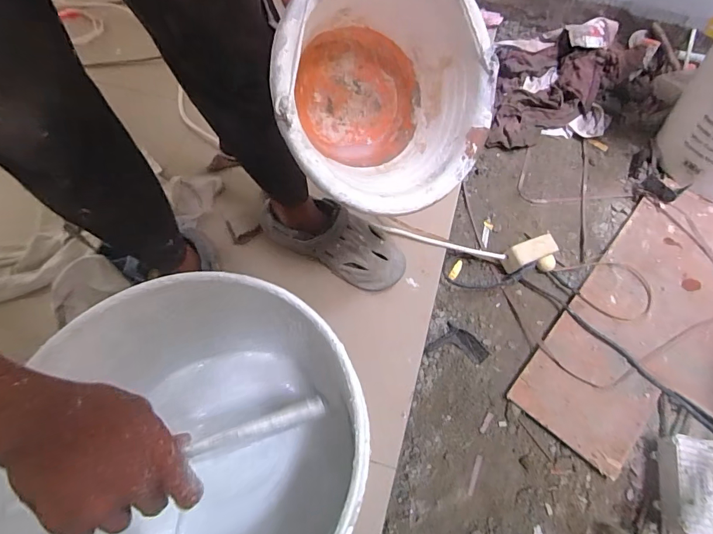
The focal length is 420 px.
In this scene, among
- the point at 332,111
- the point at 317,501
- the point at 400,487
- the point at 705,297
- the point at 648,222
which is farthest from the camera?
the point at 648,222

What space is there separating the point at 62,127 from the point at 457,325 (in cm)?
64.1

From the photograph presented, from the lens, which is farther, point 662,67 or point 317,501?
point 662,67

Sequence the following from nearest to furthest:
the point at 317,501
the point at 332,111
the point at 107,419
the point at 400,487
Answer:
the point at 107,419, the point at 317,501, the point at 332,111, the point at 400,487

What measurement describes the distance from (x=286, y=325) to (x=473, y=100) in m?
0.39

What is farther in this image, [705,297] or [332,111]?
[705,297]

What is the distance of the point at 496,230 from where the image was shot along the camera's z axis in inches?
34.75

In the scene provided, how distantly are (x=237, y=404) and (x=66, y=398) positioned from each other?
30.8 centimetres

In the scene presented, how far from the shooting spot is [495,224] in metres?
0.89

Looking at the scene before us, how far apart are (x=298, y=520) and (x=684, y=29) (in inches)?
55.82

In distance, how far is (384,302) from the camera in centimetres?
78.9

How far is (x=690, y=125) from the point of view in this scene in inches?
34.13

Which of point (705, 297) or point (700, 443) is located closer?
point (700, 443)

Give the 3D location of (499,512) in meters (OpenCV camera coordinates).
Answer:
(0.221, 0.373, 0.648)

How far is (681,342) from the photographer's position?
0.74 metres

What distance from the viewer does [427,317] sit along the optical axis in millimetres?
749

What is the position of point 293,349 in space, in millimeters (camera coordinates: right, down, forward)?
(-84, 112, 598)

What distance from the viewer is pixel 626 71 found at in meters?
1.02

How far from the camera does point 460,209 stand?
2.938 ft

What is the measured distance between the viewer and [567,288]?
813mm

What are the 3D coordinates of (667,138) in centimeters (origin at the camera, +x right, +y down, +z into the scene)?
(73.4, -30.6, 93.9)

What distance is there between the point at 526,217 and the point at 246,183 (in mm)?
596

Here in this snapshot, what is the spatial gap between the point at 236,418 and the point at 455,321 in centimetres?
41.7
